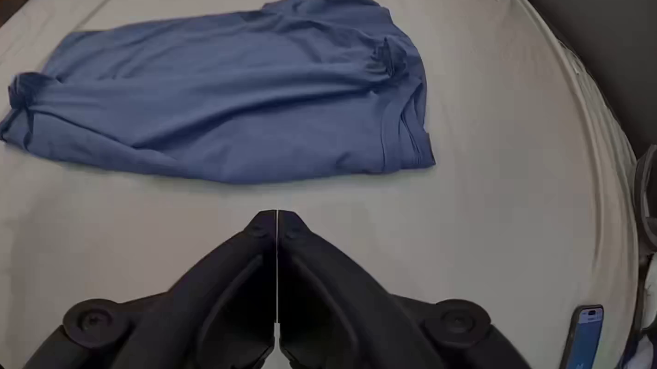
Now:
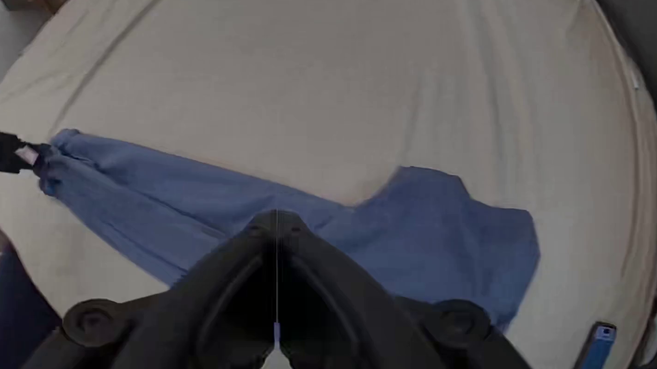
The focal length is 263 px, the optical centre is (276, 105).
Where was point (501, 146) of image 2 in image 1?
[436, 141]
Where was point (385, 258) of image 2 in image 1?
hidden
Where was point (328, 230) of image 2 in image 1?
hidden
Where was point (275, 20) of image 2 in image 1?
[193, 35]
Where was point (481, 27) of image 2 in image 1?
[406, 28]
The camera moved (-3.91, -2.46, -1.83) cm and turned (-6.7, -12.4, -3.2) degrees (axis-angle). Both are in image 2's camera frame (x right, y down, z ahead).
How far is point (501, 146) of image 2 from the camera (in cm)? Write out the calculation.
Match in image 1: (436, 141)
Lens distortion: too large to triangulate
Depth by eye ≈ 23.4 cm
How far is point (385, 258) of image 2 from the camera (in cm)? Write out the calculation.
Match in image 1: hidden, so can't triangulate
Depth by eye ≈ 20.1 cm
